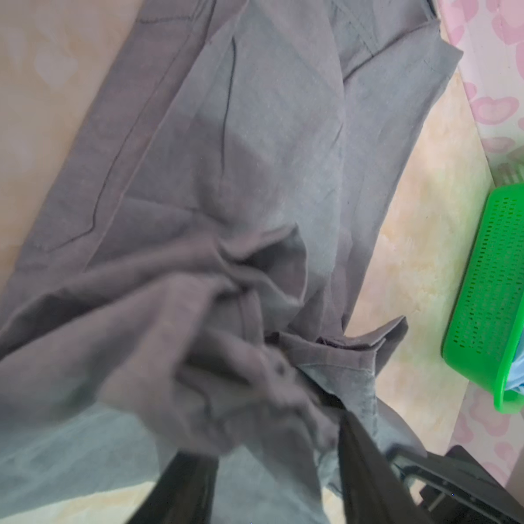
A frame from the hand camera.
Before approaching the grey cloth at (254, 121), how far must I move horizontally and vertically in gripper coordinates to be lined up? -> The gripper should go 10 mm left and 81 mm up.
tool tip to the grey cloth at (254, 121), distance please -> The grey cloth at (254, 121) is 136 mm away.
